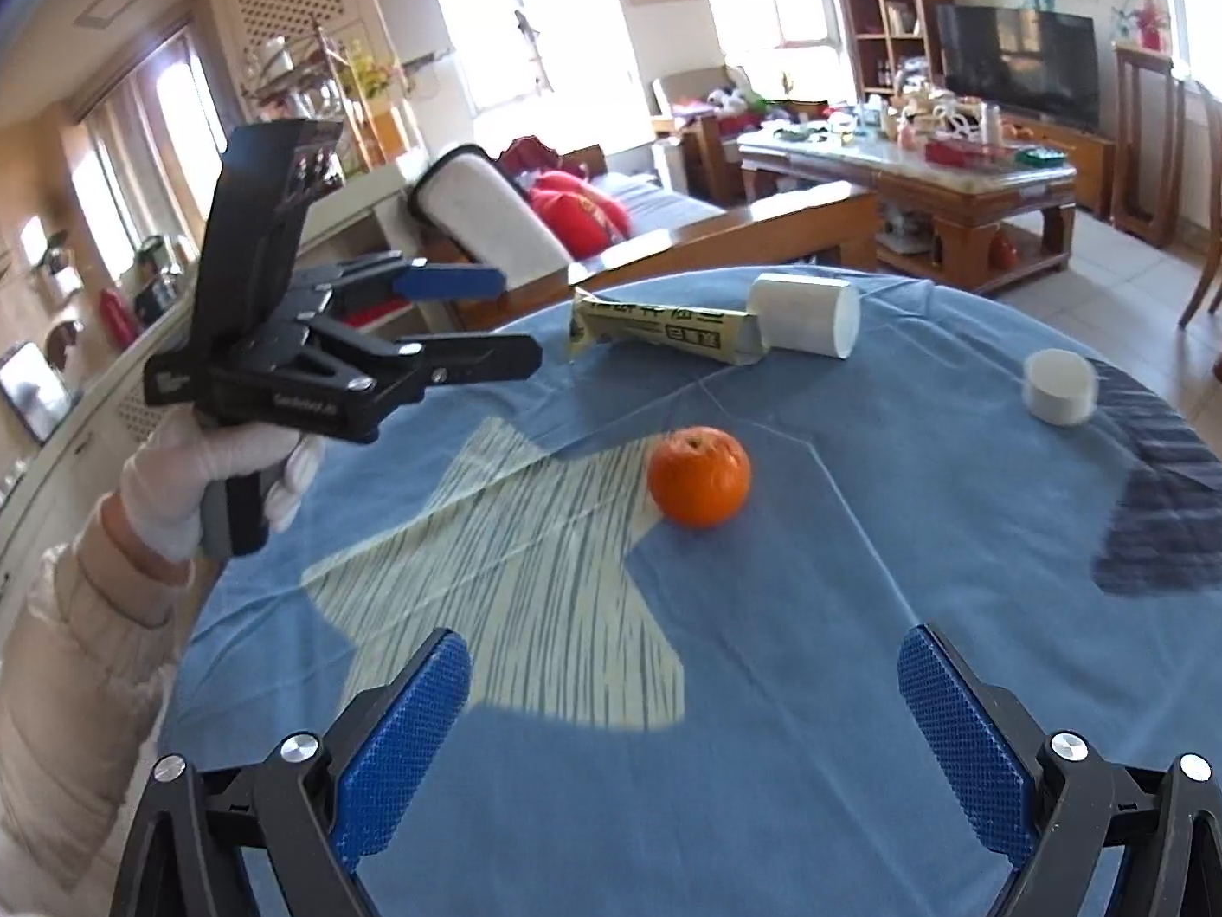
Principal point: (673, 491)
Query: What translation vector, in mm, points from the camera to the white cylinder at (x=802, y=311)? Axes: x right, y down, z forward.
Result: [62, -89, 252]
